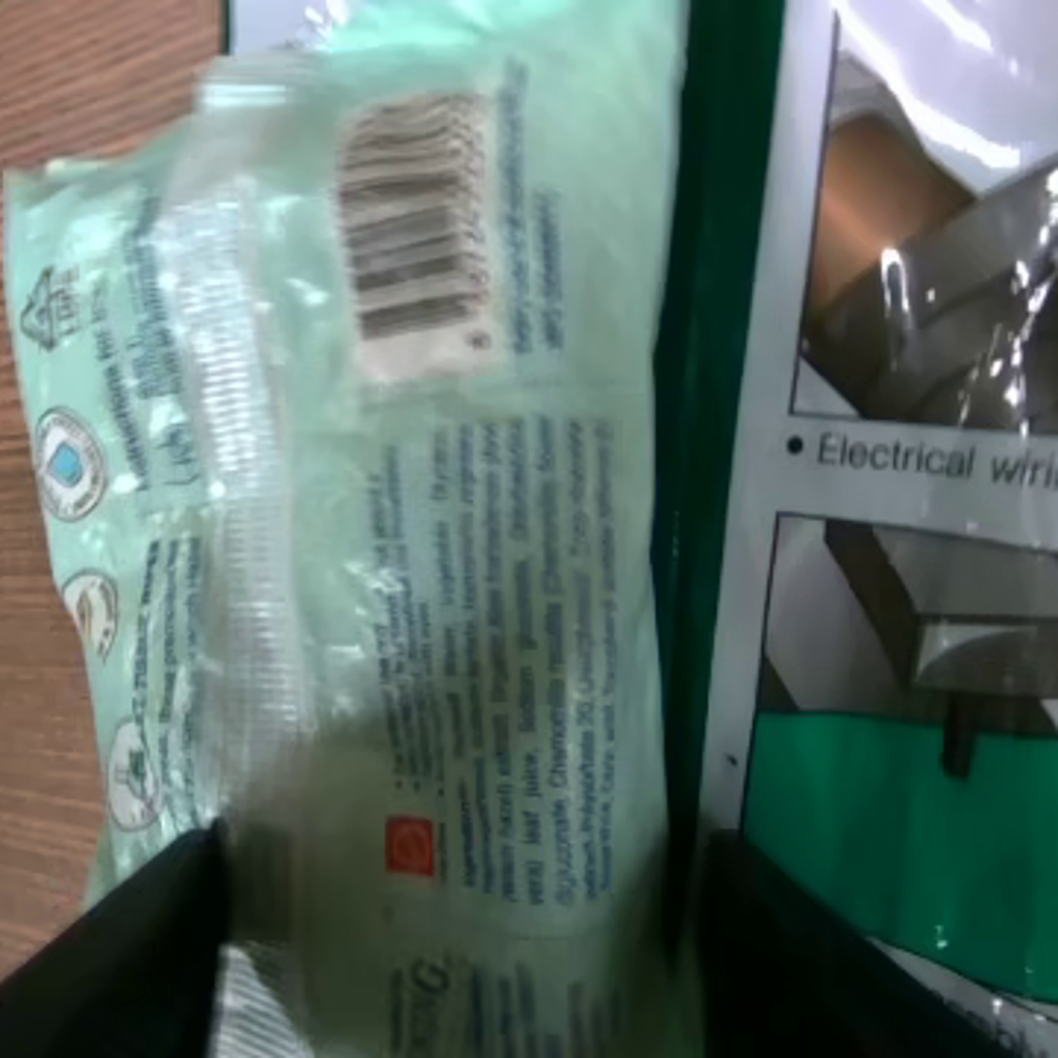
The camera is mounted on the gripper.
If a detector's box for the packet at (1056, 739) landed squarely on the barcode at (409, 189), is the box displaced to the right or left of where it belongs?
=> Left
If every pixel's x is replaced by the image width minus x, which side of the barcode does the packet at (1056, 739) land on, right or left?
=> Left
